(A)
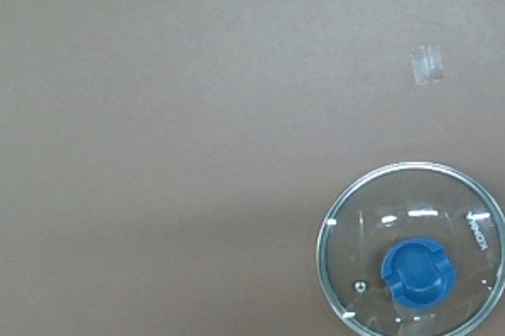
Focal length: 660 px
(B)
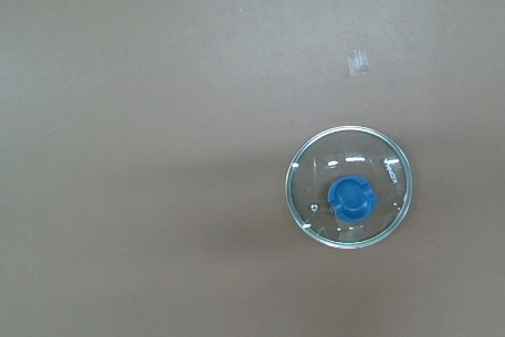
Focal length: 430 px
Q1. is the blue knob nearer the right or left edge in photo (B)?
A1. Right

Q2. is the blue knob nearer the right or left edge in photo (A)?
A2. Right

